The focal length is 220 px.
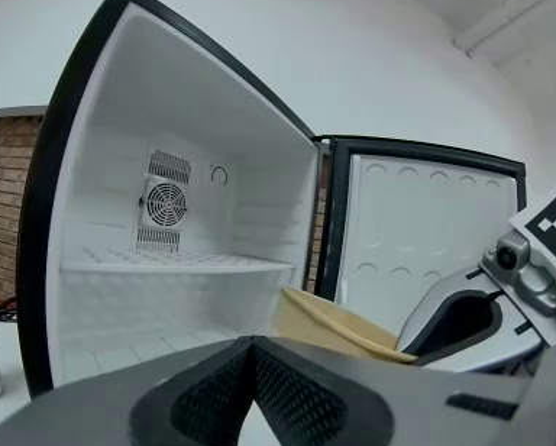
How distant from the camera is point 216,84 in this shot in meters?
0.240

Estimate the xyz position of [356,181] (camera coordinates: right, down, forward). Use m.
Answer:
(0.143, -0.074, 0.388)

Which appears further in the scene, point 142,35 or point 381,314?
point 381,314

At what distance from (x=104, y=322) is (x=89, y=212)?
0.633ft

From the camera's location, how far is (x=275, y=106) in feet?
0.995

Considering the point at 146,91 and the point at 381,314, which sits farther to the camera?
the point at 381,314

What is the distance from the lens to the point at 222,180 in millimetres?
495

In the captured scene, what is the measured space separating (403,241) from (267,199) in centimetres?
27.9

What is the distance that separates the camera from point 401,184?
37.8 centimetres

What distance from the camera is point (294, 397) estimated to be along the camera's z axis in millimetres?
71

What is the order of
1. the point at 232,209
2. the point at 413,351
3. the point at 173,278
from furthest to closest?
the point at 232,209, the point at 173,278, the point at 413,351

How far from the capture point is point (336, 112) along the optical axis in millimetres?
813

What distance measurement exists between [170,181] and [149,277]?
0.622 feet

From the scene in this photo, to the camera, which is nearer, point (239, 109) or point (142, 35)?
point (142, 35)

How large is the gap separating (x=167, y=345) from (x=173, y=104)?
16.62 inches

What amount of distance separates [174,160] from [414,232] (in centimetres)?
46.9

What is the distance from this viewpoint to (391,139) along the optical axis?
0.379 m

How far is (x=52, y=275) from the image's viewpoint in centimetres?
10.1

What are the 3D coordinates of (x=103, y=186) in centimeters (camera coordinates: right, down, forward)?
(-27.8, -6.1, 28.2)

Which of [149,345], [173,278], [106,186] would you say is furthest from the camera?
[173,278]

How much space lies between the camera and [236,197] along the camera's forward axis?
51.6 centimetres

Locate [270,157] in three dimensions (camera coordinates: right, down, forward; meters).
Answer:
(-0.015, -0.143, 0.461)

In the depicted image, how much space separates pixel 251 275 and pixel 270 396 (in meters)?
0.373
